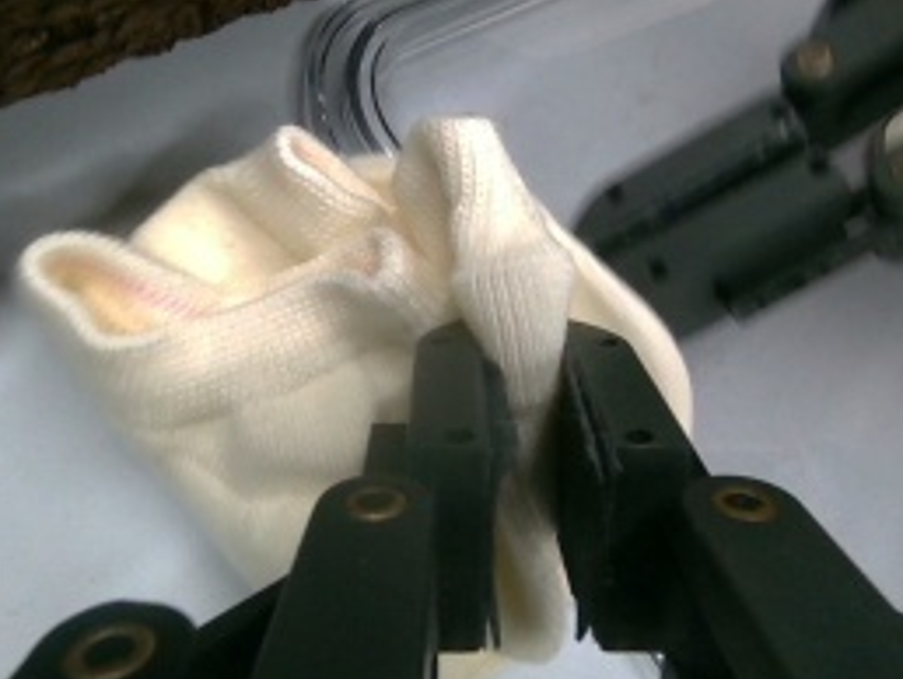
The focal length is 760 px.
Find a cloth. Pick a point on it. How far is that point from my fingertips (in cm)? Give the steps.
Where the fingertips would meet: at (510, 386), depth: about 11.4 cm
Cloth: at (239, 320), depth: about 8.9 cm
Ahead = object depth - fingertip depth = 8.9 - 11.4 = -2.5 cm
Right of the fingertips: about -3.4 cm
Down from the fingertips: about -0.9 cm
Total distance = sqrt(ahead^2 + right^2 + down^2) = sqrt((-2.5)^2 + (-3.4)^2 + (-0.9)^2) = 4.3 cm
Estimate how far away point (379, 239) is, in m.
0.098
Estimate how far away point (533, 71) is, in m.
0.167
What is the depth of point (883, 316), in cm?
19.1
